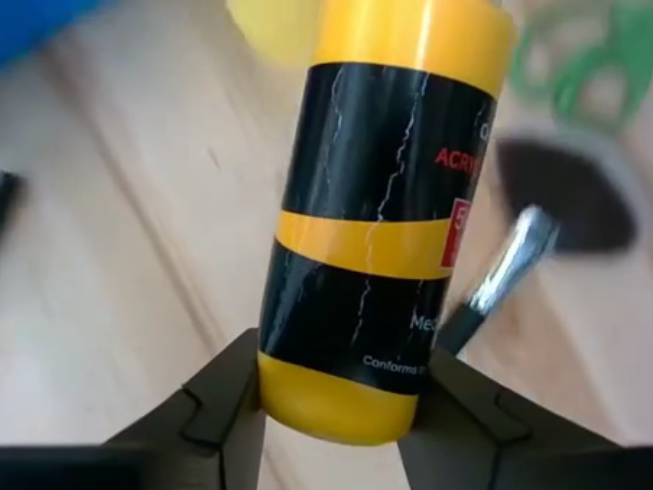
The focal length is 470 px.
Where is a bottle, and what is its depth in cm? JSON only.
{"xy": [412, 55], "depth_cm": 6.8}
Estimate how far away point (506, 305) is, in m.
0.20
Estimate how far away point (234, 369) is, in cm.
8.2
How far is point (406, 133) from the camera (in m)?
0.07
